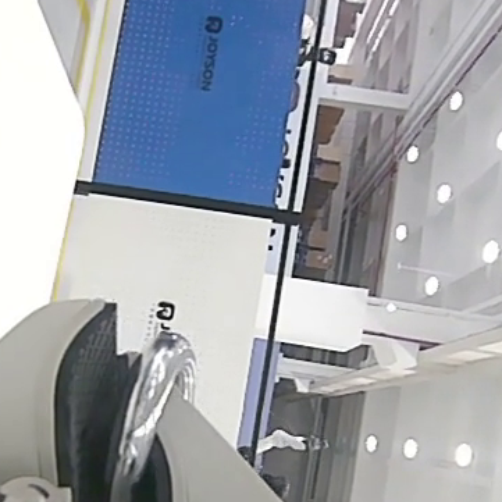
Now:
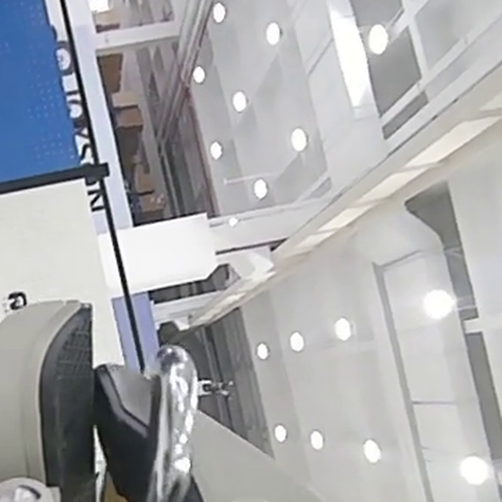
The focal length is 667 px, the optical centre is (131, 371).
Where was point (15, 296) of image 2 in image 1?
[164, 305]
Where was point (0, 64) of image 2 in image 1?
[233, 86]
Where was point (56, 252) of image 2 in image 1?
[215, 276]
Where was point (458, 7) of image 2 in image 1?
out of view
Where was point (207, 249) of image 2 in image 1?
[356, 325]
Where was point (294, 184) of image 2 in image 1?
[468, 293]
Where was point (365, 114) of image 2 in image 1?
out of view
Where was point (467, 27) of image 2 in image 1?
out of view
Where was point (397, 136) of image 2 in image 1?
out of view
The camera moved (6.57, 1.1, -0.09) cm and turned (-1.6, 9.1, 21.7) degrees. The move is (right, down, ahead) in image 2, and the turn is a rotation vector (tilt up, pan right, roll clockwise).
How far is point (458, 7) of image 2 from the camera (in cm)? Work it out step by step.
Same point in image 1: out of view, so can't triangulate
Depth by eye ≈ 515.6 cm
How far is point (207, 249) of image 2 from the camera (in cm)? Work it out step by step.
Same point in image 1: (356, 325)
Lens distortion: small
Without the rotation = (356, 325) rotated by (1.6, -9.1, -21.7) degrees = (211, 251)
Disparity in x = 211 - 207 = 4 px, too small to triangulate
Depth by eye ≈ 647.7 cm
